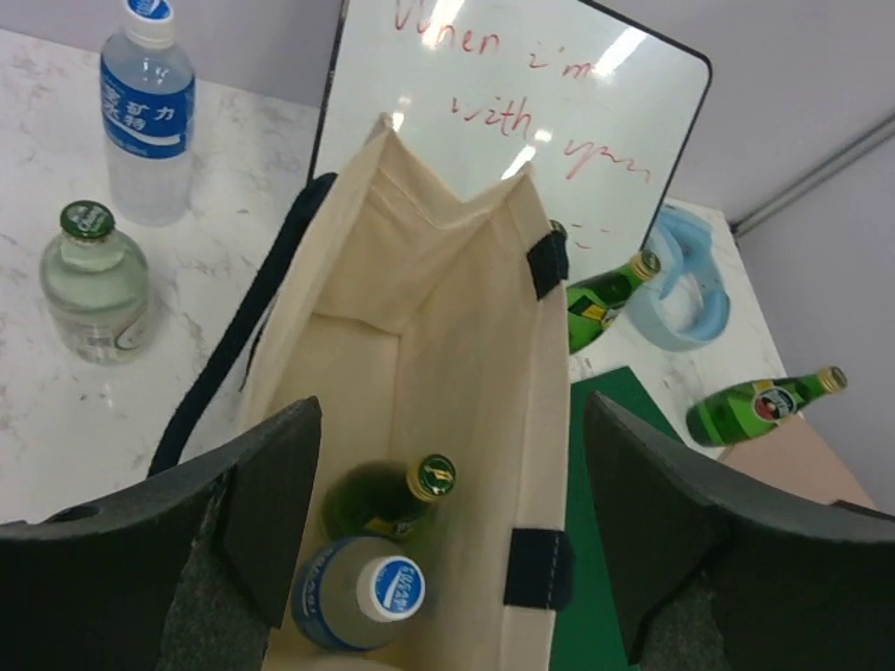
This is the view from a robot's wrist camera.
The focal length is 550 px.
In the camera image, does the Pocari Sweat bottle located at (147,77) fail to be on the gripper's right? Yes
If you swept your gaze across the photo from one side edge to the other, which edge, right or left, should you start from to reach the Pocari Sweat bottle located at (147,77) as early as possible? Left
